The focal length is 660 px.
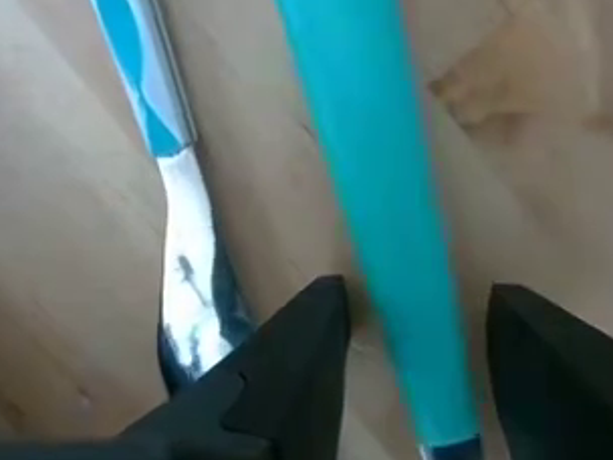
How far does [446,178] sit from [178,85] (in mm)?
50

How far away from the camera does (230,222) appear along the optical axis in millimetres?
114

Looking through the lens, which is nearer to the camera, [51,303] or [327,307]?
[327,307]

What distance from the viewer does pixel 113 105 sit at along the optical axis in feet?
0.388

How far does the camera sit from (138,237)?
0.392 feet

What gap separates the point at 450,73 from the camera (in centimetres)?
11.4

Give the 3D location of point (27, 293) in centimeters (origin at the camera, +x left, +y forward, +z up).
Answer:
(4.9, 12.0, -1.1)

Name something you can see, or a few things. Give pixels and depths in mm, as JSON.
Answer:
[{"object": "utensil", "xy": [361, 126], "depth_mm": 101}]

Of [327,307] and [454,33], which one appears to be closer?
[327,307]

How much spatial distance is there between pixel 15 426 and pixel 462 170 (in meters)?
0.091

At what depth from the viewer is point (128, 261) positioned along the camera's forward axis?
0.120m

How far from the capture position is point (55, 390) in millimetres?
120

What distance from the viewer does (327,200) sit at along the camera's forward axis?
0.371ft

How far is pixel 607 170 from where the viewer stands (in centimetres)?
11.8

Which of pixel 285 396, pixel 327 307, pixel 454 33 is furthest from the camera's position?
pixel 454 33

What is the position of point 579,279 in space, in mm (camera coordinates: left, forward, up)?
(-51, 119, -9)

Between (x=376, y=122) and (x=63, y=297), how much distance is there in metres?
0.064

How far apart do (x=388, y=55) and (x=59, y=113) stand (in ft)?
0.196
